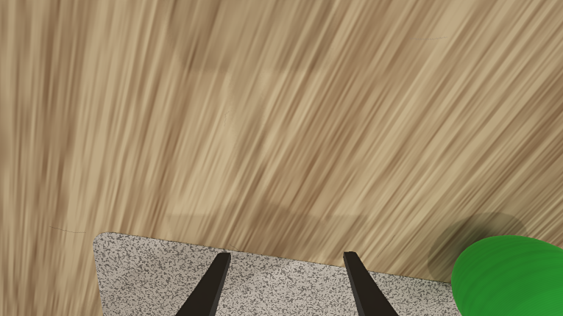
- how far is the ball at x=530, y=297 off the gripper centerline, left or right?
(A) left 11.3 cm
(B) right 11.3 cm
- (B)
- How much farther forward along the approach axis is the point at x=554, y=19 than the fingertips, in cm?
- 1.6 cm.
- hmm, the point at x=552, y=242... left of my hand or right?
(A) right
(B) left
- (A)
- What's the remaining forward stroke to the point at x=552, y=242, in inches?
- 0.6 in.
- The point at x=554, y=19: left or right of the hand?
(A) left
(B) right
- (B)
